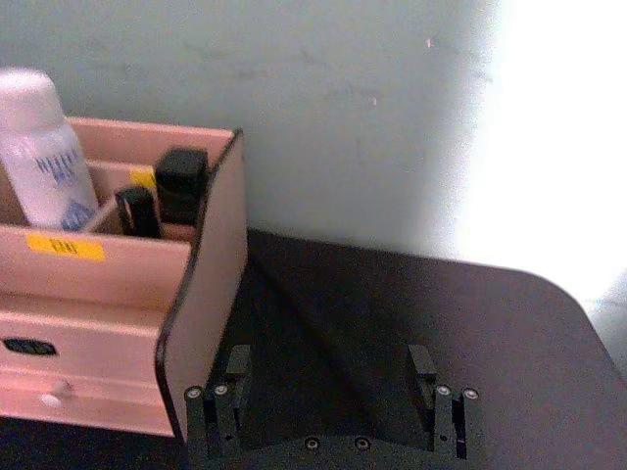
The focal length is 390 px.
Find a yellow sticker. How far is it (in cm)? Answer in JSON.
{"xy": [62, 247], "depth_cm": 24.8}
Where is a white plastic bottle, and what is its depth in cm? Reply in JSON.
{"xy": [42, 159], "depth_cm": 23.0}
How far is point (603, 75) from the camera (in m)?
0.314
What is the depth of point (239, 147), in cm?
31.6
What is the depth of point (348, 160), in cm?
38.7
